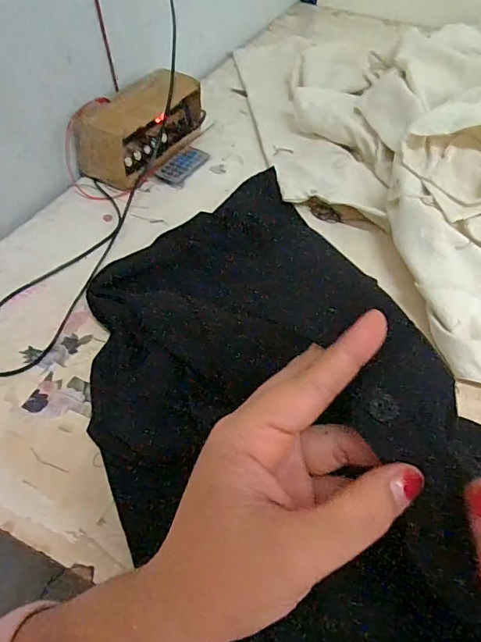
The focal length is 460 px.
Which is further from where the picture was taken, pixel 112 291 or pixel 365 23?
pixel 365 23

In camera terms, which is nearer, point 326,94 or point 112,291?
point 112,291

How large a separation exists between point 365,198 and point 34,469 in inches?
17.59

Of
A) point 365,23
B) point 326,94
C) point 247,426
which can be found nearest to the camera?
point 247,426

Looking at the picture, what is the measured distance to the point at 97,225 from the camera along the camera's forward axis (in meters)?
0.543

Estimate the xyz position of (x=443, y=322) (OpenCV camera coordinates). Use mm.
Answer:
(194, 1, 442)

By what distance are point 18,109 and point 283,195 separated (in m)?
0.306

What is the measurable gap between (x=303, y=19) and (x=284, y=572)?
1.145 meters

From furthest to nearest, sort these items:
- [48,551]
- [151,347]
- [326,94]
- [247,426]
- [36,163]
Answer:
1. [326,94]
2. [36,163]
3. [151,347]
4. [48,551]
5. [247,426]

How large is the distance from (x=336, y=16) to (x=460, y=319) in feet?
3.058

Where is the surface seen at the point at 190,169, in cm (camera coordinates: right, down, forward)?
(-6.6, -20.4, 62.1)

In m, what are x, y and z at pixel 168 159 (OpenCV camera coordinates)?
(-0.097, -0.216, 0.620)

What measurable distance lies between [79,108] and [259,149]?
245 mm

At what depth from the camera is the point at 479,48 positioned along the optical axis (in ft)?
2.056

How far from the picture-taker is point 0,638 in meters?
0.227

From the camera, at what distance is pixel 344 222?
0.573 metres

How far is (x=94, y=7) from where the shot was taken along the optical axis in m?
0.529

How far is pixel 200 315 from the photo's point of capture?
444mm

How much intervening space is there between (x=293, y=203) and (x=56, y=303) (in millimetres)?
300

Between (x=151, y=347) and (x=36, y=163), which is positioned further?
(x=36, y=163)

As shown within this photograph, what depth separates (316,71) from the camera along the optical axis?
0.729m

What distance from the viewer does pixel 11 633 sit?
0.751 feet

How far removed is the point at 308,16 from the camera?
3.362 ft
